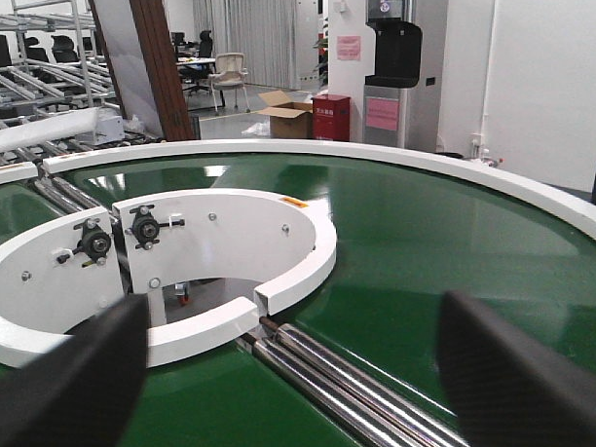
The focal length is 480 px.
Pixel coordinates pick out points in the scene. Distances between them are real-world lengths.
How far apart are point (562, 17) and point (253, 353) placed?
312.7cm

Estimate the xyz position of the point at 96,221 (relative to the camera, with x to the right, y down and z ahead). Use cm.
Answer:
(-42.7, -0.4, 102.7)

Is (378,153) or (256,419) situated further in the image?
(378,153)

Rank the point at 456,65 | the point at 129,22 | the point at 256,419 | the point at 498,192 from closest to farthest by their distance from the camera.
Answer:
1. the point at 256,419
2. the point at 498,192
3. the point at 129,22
4. the point at 456,65

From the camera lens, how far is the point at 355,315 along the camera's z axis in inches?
28.53

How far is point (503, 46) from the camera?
3.191 metres

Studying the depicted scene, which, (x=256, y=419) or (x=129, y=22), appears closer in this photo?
(x=256, y=419)

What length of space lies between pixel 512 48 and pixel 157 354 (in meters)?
3.269

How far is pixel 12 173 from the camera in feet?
4.502

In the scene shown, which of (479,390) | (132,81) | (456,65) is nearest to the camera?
(479,390)

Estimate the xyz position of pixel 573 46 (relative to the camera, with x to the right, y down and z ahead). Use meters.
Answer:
(1.654, -1.069, 2.905)

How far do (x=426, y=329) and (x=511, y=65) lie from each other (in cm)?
303.8

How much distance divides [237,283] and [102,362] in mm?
1111

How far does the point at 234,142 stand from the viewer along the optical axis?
1.648 meters

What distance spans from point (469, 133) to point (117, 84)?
246.2cm

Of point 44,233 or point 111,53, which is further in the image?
point 111,53

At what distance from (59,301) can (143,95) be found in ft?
4.353

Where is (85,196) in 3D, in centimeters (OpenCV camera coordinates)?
(-55.7, -7.2, 126.6)

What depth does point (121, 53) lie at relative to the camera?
2084mm

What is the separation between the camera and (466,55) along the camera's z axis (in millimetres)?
3359

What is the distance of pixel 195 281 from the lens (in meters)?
1.205

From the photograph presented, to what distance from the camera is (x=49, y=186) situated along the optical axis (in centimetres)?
133.9

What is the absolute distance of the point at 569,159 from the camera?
314.0 centimetres
